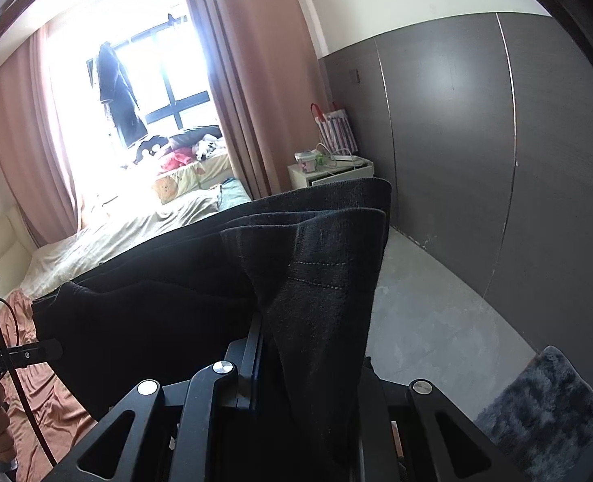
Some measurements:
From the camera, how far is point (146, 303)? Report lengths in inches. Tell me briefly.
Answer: Approximately 5.2 inches.
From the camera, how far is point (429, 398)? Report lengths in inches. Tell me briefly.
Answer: Approximately 2.4 inches.
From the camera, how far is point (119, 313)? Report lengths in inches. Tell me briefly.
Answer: Approximately 5.0 inches.
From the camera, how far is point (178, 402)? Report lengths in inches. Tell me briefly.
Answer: Approximately 2.3 inches.
